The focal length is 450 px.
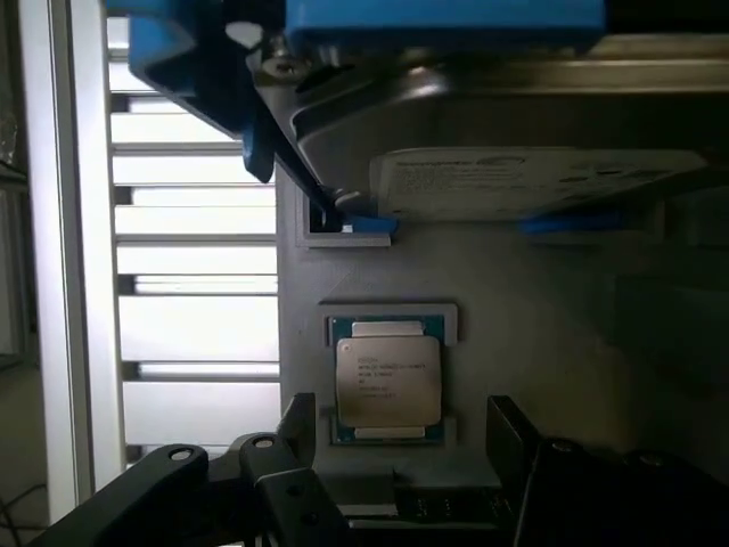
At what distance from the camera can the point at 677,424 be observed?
0.19 m

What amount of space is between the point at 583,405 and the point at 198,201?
19.1cm

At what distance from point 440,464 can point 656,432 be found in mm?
95

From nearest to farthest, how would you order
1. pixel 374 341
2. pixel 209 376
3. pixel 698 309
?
pixel 698 309 → pixel 374 341 → pixel 209 376

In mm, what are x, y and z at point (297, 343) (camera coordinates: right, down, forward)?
(-28, 28, 195)

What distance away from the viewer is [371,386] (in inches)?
7.19

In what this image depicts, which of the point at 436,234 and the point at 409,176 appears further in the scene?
the point at 436,234

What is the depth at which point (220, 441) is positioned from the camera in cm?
20.7

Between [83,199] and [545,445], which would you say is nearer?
[545,445]

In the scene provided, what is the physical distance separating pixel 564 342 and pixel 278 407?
0.13m

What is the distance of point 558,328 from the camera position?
191 mm

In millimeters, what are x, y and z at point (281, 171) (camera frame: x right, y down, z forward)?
(-35, -46, 190)

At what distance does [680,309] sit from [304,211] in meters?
0.13

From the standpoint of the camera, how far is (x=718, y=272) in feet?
0.61

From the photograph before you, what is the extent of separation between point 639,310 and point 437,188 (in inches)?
4.66

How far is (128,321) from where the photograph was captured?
203 mm

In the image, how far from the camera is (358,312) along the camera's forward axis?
0.606ft

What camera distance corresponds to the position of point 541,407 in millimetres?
194

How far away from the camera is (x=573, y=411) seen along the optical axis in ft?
0.64

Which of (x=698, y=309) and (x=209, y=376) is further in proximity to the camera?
(x=209, y=376)

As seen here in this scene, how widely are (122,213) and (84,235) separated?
0.02 meters

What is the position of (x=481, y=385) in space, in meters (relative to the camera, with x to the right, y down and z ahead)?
(0.051, 0.046, 0.194)

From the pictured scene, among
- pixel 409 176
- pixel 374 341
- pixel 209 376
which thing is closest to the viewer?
pixel 409 176
